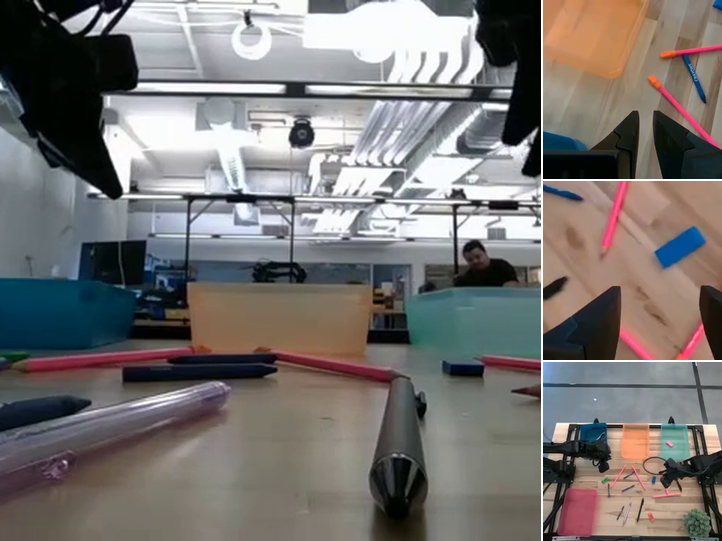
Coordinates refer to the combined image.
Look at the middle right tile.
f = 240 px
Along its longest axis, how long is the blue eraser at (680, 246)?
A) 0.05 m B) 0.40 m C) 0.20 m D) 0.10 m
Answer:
A
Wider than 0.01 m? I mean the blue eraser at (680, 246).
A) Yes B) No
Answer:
A
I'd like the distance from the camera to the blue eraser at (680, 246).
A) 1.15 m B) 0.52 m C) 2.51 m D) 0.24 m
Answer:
D
